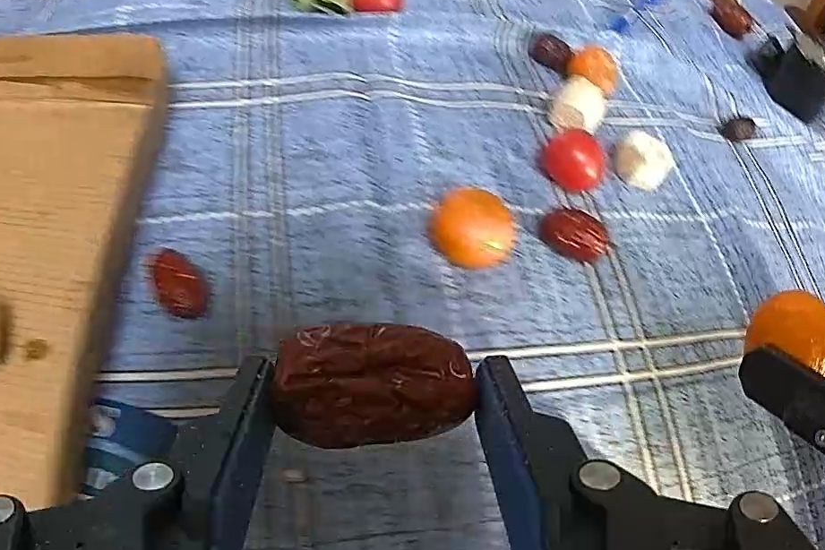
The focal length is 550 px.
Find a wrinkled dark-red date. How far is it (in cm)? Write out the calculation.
Position in the image: (373, 384)
Edge pixels: (272, 394), (472, 371)
Size in pixels = √((472 - 272)² + (394 - 371)²) = 201 px
Physical size ≈ 4.1 cm
Distance = focal length · physical size / size in pixels = 550 · 4.1 / 201 = 11.2 cm
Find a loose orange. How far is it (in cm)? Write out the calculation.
Position in the image: (473, 227)
Edge pixels: (432, 213), (515, 245)
Size in pixels = √((515 - 432)² + (245 - 213)²) = 89 px
Physical size ≈ 3.6 cm
Distance = focal length · physical size / size in pixels = 550 · 3.6 / 89 = 22.2 cm
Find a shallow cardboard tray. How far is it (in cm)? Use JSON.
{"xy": [20, 158], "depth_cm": 22.8}
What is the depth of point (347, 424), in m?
0.10
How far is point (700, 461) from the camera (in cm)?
18.7
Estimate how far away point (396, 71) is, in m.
0.30
